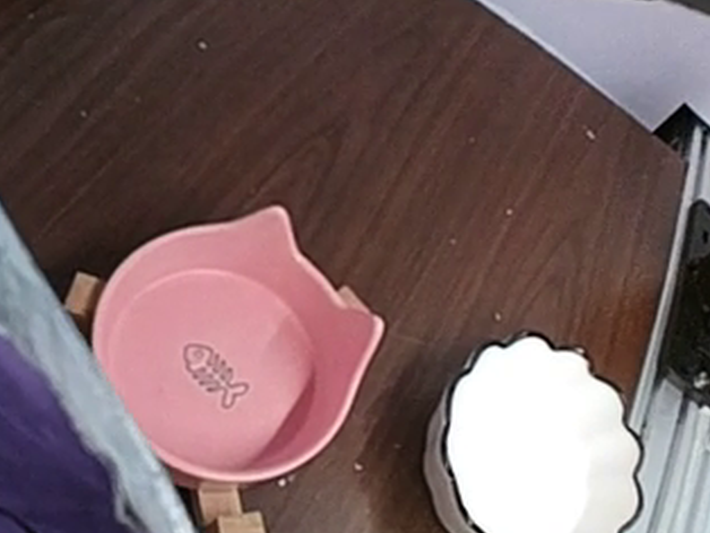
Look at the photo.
Operator: Could you tell me how far apart the spot at <652, 156> and the spot at <301, 102> really are in inches? Roughly is fine.
Robot: 13 in
Operator: Range to the spot at <247, 394> in inches? Roughly is fine.
Robot: 14 in
Operator: Depth to the spot at <55, 267>, please. I need it in inches. Roughly is fine.
Robot: 15 in
Operator: Quick one: depth of the spot at <652, 156> in inches? Roughly is fine.
Robot: 26 in
Operator: What's the camera depth reading for the spot at <446, 450> in inches? Roughly is fine.
Robot: 15 in
Operator: If I drew a straight line from the spot at <55, 267> to the spot at <179, 109>, how long would it be in inches? Roughly is fine.
Robot: 6 in
